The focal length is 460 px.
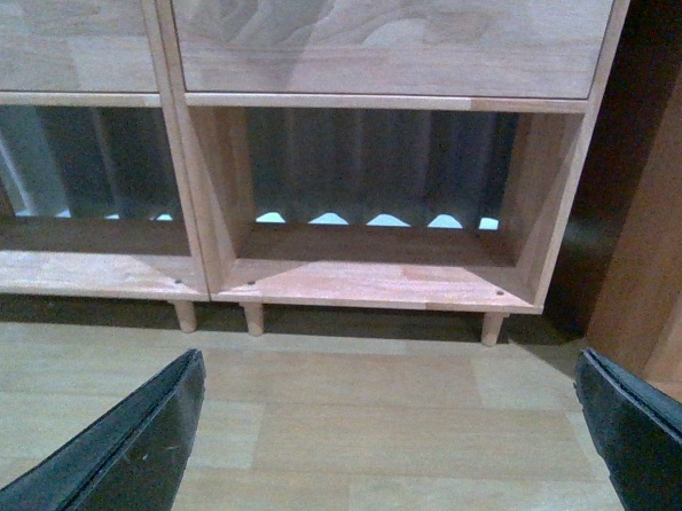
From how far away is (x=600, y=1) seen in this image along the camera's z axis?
542 mm

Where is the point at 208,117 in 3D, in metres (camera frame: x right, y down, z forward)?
(-0.202, -0.210, 0.698)

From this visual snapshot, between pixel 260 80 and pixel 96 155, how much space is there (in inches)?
20.07

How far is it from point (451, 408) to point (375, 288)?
0.824ft

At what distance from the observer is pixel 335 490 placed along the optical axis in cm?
63.5

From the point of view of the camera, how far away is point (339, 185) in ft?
3.117

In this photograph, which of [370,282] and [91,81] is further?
[370,282]

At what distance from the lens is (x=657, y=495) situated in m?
0.076

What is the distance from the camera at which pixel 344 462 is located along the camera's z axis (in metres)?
0.672

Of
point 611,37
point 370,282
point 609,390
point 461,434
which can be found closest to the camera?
point 609,390

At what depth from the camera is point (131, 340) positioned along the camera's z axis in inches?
33.48

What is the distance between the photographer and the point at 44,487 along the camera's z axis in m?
0.063

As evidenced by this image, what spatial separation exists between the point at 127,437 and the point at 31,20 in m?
0.731

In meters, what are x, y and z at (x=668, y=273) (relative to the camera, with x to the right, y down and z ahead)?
(0.478, 0.026, 0.650)

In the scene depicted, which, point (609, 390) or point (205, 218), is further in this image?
point (205, 218)

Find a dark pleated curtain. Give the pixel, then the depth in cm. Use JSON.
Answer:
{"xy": [362, 157], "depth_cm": 92.8}

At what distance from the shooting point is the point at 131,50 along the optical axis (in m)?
0.622
